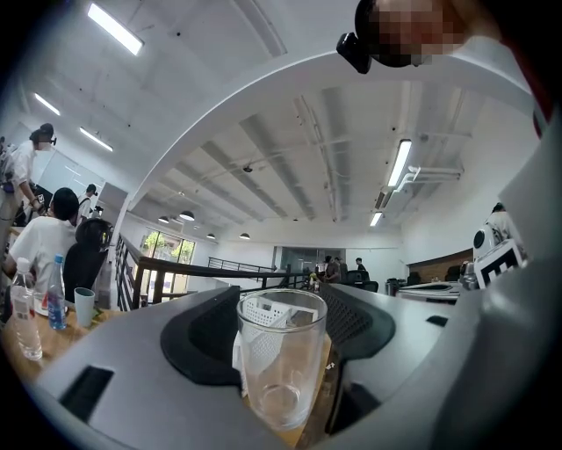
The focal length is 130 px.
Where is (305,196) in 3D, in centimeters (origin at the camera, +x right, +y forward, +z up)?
(91.3, 462.8, 89.8)

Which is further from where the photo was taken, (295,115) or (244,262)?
(244,262)

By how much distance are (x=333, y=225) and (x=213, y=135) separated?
582.4 centimetres

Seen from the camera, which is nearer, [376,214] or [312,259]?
[376,214]

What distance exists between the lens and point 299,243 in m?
6.219

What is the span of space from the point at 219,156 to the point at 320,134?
2.647 meters

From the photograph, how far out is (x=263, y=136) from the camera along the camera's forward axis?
2527mm

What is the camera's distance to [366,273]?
1.399 metres

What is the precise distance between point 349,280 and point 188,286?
8.583m

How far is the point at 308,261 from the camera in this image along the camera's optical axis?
6.217 metres

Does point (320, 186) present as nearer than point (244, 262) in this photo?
Yes

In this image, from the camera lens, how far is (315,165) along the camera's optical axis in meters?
3.101

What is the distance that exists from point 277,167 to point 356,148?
193.2 centimetres

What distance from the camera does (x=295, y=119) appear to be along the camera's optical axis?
2060 millimetres

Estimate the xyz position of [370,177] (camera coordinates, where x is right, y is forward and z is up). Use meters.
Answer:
(2.313, 2.909, 1.137)

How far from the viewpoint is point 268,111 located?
1960 millimetres

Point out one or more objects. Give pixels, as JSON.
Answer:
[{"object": "clear drinking glass", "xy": [282, 373]}]

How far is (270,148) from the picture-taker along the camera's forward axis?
283.2 cm
